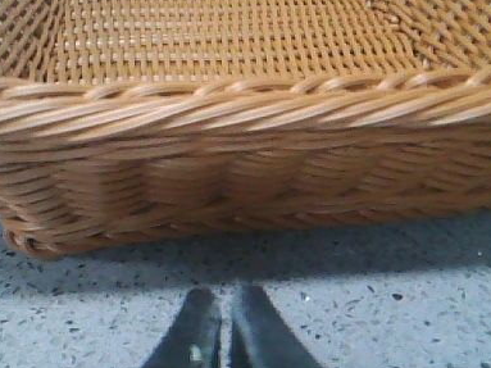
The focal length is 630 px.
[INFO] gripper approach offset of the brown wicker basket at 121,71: 18.2 centimeters
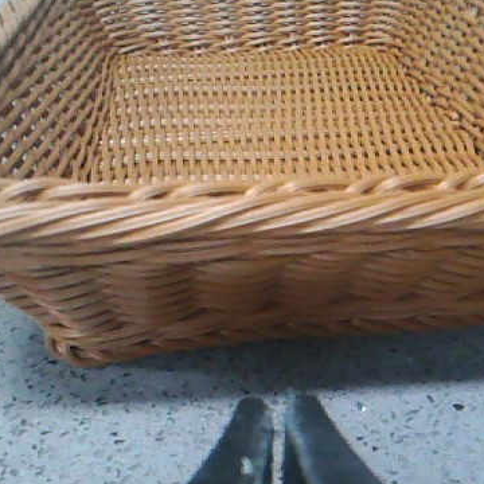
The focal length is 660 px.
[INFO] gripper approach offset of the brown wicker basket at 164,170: 18.3 centimeters
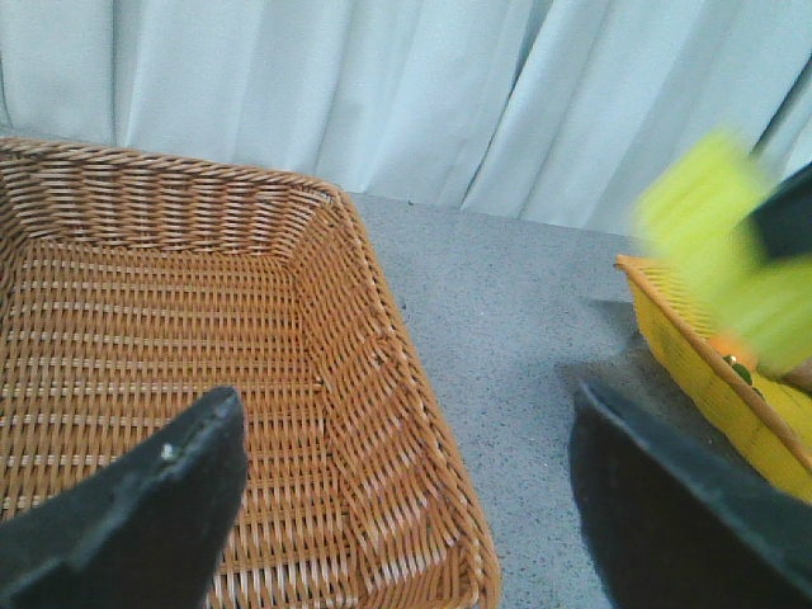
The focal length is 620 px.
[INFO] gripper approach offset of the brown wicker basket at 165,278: 28.7 centimeters
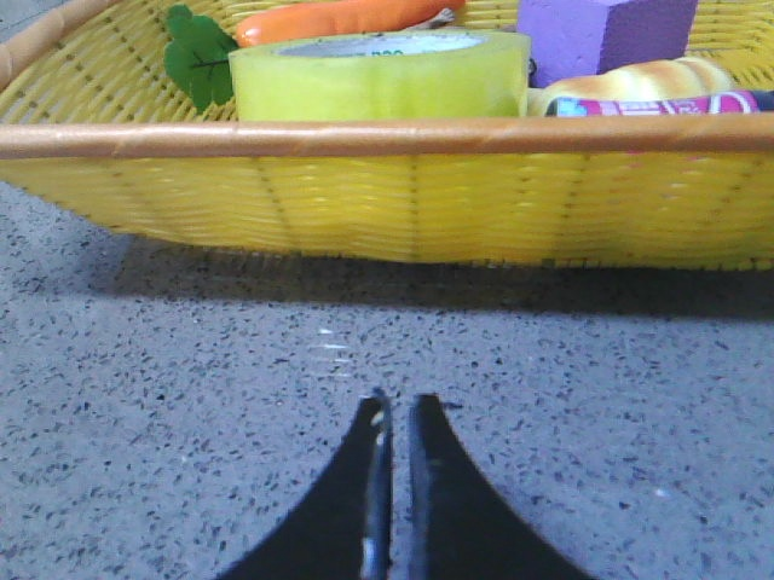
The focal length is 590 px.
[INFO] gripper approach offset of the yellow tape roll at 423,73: 9.6 centimeters
